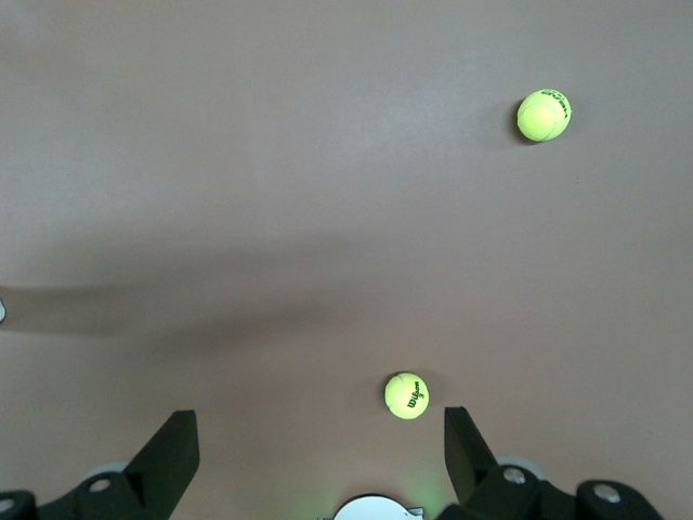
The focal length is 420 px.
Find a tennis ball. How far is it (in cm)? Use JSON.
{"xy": [545, 111], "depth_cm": 54.6}
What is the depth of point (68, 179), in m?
0.623
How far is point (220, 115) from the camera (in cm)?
60.3
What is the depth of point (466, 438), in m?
0.125
